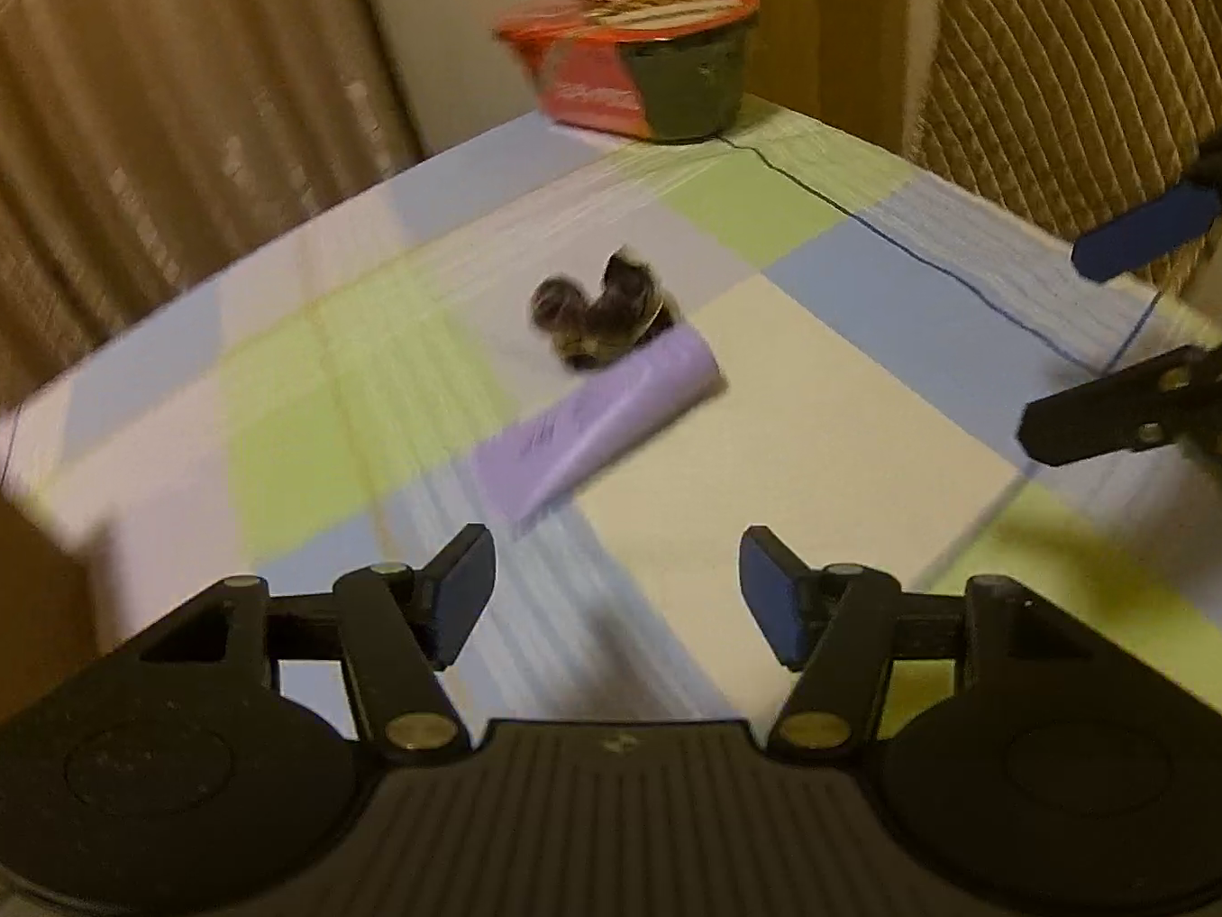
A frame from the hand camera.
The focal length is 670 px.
Prompt: How long is the purple tube in reality in inches? Digits only.
Response: 4.4

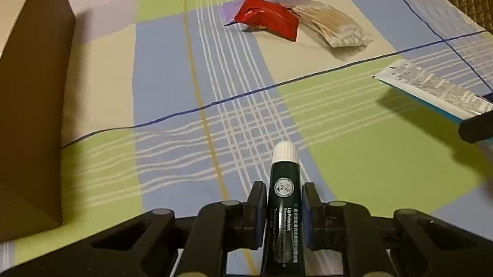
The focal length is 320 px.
Prompt: How long is the red packet in reality in inches? Digits only.
Response: 2.7

